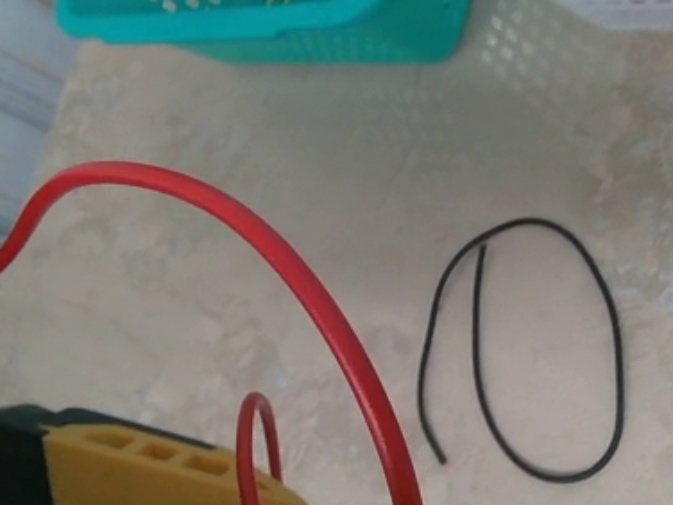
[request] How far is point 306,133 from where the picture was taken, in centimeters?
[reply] Estimated at 45 centimeters.
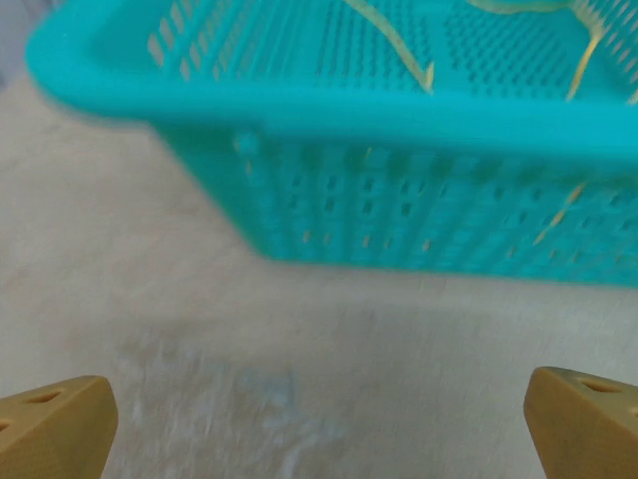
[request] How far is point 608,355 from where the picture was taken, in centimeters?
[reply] Estimated at 15 centimeters.
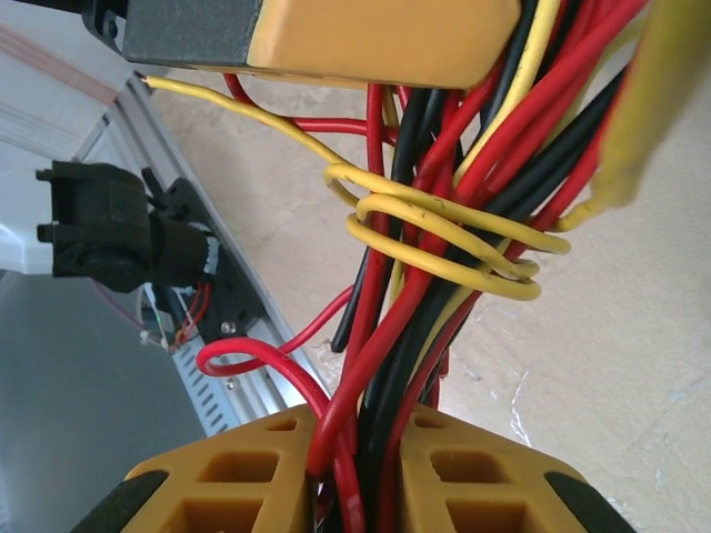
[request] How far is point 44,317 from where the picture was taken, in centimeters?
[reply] Estimated at 58 centimeters.
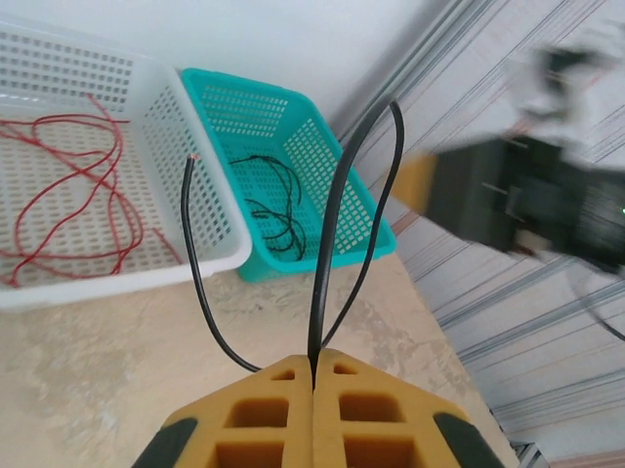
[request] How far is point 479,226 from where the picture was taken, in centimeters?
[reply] Estimated at 21 centimeters.
